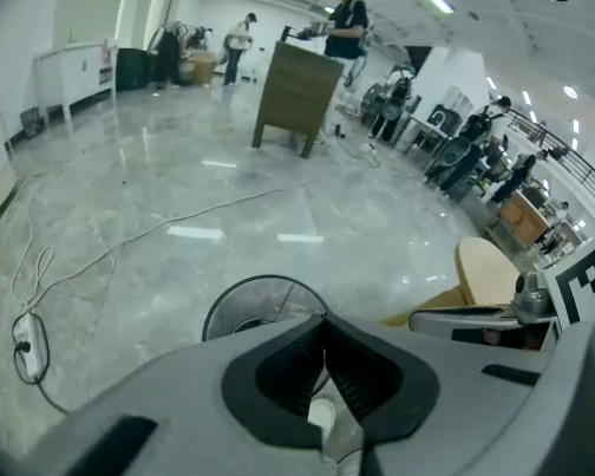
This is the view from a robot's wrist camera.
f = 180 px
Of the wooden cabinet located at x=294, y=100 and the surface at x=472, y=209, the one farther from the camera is the surface at x=472, y=209.
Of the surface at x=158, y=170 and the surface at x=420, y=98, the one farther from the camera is the surface at x=420, y=98.
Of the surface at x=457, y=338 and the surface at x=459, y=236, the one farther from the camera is the surface at x=459, y=236.
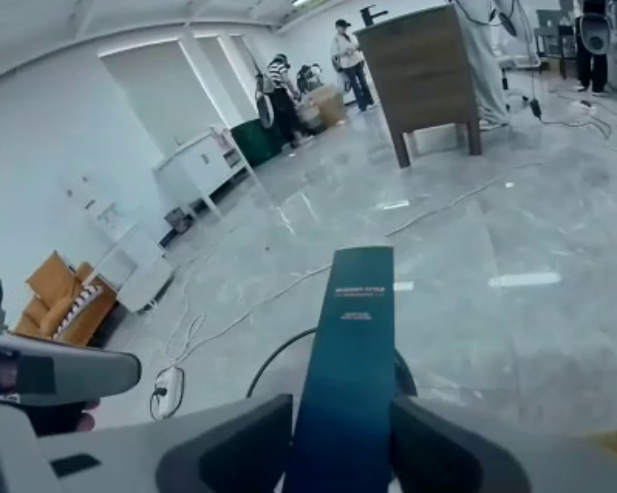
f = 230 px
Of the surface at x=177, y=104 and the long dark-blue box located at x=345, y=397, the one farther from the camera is the surface at x=177, y=104.
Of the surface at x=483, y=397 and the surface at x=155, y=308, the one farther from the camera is the surface at x=155, y=308.
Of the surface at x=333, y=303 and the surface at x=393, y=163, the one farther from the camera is the surface at x=393, y=163.
